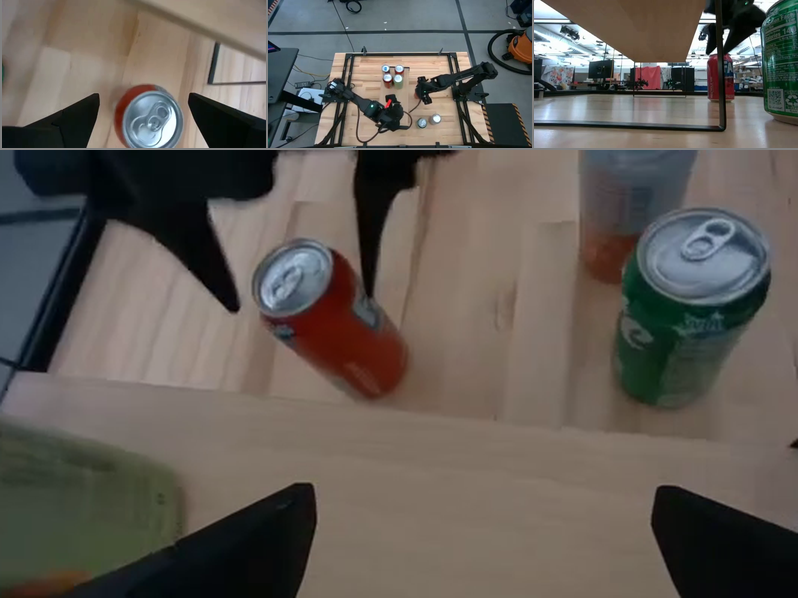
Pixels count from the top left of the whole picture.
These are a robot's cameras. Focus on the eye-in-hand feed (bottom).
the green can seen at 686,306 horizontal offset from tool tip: 9.8 cm to the right
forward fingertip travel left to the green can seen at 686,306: 12.6 cm
